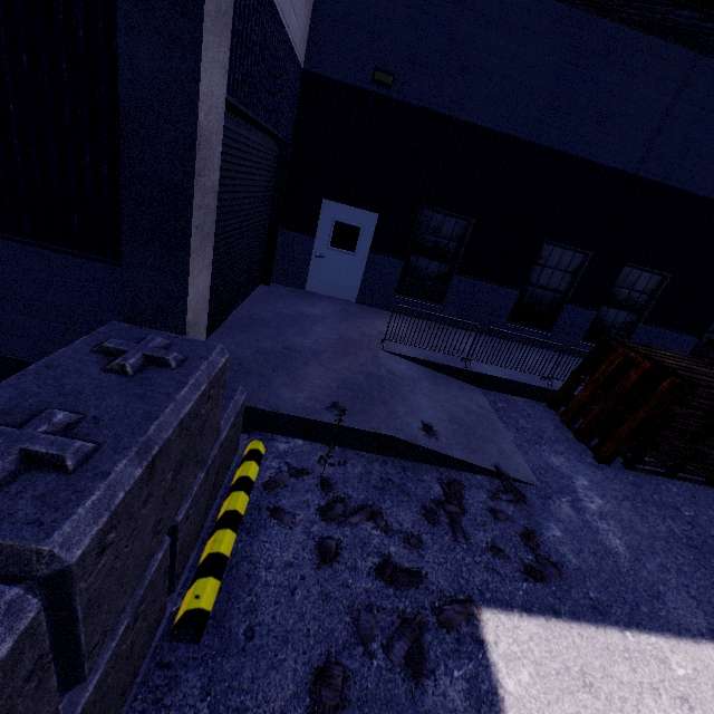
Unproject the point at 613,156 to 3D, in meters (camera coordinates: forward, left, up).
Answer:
(8.87, -6.36, 4.97)

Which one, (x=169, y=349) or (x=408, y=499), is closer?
(x=169, y=349)

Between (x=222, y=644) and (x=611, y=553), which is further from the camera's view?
(x=611, y=553)

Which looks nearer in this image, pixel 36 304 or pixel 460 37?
pixel 36 304

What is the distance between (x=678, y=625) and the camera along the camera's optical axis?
12.7 feet

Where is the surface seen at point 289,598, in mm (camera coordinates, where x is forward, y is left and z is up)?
(3129, 592, -2117)

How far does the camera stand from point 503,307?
10492mm

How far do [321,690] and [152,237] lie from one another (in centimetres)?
426

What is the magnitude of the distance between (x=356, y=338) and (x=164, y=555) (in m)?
5.92

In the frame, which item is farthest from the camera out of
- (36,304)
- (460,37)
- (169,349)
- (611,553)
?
(460,37)

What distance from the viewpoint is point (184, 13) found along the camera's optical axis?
295 centimetres

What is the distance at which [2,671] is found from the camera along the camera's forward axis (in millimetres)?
1079

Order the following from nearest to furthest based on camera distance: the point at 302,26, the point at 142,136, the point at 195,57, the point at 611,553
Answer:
1. the point at 195,57
2. the point at 142,136
3. the point at 611,553
4. the point at 302,26

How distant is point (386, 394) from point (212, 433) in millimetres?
3453

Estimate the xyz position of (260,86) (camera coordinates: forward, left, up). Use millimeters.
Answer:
(5410, 1462, 4100)

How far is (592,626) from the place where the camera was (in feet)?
11.9

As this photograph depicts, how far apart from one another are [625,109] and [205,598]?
12.2m

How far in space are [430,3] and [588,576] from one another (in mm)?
10727

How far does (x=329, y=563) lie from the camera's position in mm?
3506

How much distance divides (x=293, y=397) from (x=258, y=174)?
4.72m

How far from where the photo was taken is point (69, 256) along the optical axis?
395cm

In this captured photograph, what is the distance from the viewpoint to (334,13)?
7.67 metres

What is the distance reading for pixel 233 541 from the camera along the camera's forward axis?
3434 millimetres
